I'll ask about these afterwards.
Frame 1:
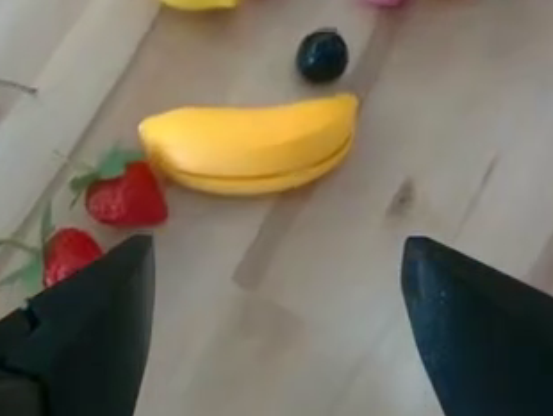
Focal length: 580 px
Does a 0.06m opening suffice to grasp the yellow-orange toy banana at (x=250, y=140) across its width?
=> yes
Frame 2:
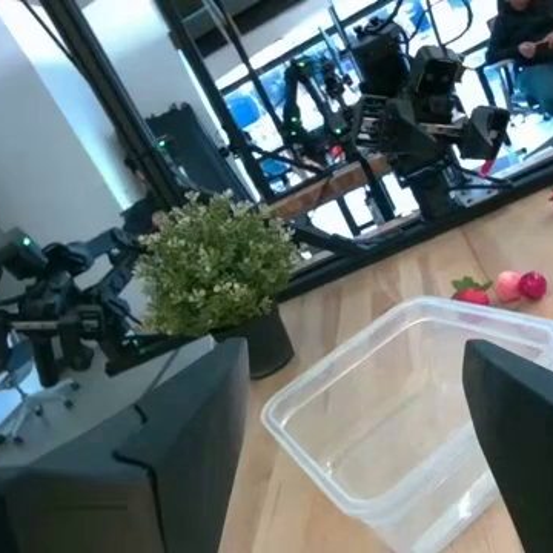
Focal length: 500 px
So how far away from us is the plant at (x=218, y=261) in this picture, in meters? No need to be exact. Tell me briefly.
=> Roughly 0.50m from the viewpoint.
